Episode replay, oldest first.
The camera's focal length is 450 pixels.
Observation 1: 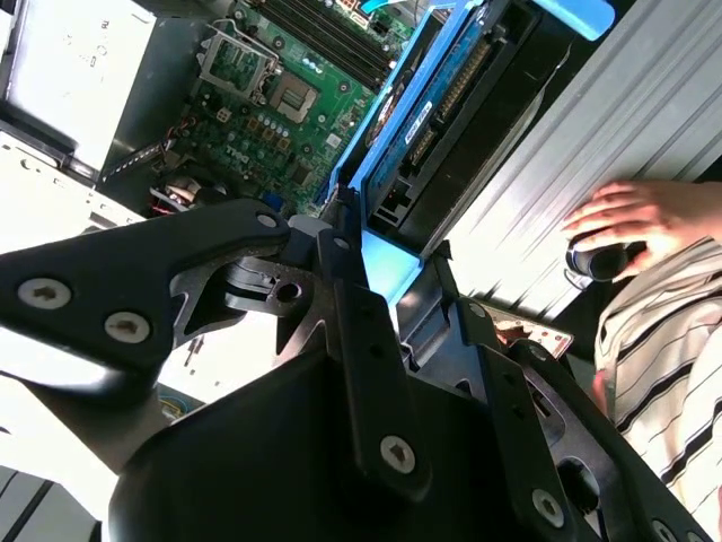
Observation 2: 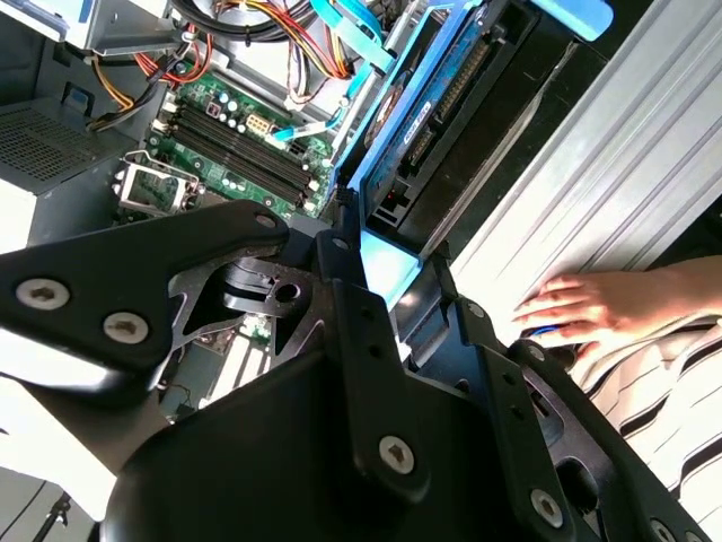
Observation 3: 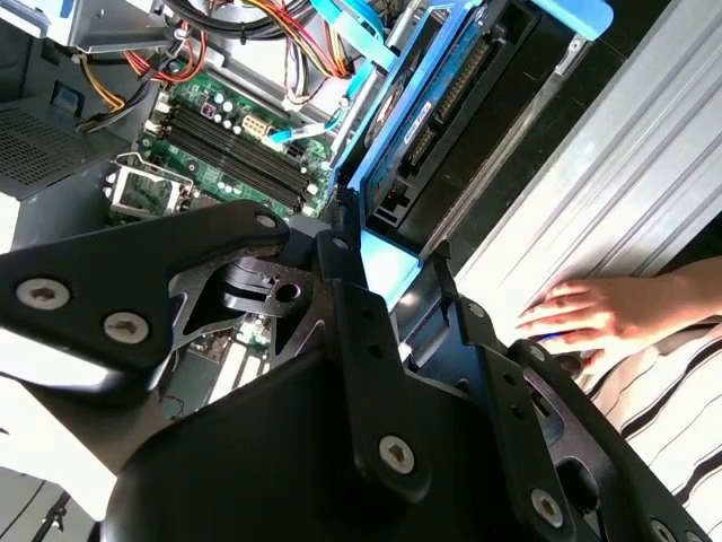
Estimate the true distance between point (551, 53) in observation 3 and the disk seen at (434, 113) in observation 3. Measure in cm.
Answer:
About 3.6 cm.
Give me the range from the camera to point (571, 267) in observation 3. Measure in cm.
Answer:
Point (571, 267) in observation 3 sits about 46.8 cm away.
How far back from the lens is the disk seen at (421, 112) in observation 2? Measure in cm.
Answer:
14.2 cm.
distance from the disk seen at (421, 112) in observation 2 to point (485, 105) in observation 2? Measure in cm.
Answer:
About 2.0 cm apart.
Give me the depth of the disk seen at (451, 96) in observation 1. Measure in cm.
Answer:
Approximately 13.4 cm.
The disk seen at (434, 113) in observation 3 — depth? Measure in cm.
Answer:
The depth is 13.9 cm.
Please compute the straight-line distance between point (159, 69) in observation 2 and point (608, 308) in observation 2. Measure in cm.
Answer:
Looks like 46.9 cm.
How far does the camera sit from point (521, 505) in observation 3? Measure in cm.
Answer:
Approximately 6.6 cm.
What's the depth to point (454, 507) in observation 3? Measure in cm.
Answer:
Maybe 6.7 cm.
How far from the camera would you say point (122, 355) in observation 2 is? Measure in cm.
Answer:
Its depth is about 6.2 cm.
